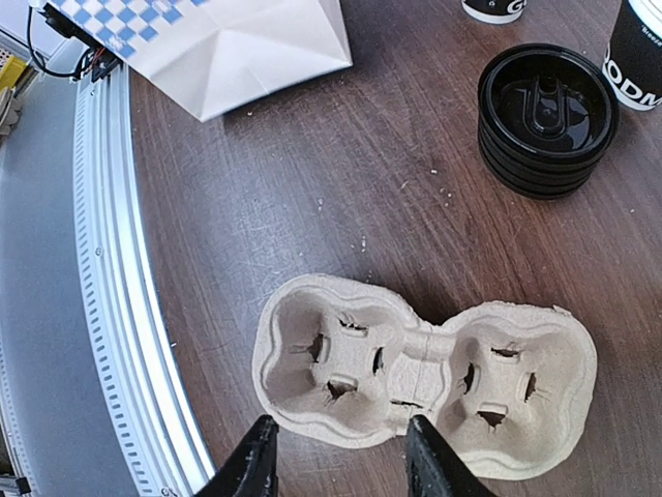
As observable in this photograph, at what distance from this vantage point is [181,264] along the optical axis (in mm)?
307

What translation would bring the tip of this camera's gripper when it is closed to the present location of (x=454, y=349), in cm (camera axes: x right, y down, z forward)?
(6.9, 0.7, 10.4)

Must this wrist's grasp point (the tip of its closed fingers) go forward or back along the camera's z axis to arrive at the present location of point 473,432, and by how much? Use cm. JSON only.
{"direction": "forward", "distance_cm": 10.0}

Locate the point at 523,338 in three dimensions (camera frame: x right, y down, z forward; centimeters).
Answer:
(10.8, 5.3, 17.8)

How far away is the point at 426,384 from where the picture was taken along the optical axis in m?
0.19

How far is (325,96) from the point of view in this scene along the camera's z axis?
29.2 centimetres

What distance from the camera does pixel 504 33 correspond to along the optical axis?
25.2 cm

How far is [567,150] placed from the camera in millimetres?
173

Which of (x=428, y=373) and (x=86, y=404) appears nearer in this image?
(x=428, y=373)

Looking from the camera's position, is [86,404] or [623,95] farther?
[86,404]

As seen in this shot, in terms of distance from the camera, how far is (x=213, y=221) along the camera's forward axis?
30.3 centimetres

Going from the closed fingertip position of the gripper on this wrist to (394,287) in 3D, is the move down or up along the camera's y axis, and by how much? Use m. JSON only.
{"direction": "up", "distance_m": 0.025}

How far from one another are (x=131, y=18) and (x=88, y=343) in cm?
34.6

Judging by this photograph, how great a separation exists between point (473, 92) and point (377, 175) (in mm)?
108

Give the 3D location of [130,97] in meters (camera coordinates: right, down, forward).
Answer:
(-0.275, -0.199, 0.386)

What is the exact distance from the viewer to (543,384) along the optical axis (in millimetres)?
189

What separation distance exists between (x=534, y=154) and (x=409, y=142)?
0.370 feet

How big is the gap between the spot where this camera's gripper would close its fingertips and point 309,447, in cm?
18.4

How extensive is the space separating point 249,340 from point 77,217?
0.31 m

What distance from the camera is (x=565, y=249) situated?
0.21 meters

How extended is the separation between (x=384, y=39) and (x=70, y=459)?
0.63 metres

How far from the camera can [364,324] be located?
241 millimetres

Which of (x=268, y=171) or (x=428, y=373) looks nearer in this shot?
(x=428, y=373)

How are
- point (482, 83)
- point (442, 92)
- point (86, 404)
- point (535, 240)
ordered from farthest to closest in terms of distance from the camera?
1. point (86, 404)
2. point (442, 92)
3. point (535, 240)
4. point (482, 83)

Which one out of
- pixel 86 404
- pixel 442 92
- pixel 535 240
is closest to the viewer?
pixel 535 240

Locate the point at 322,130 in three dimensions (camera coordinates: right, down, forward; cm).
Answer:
(-1.2, -9.7, 28.6)

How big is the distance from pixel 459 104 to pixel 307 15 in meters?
0.14
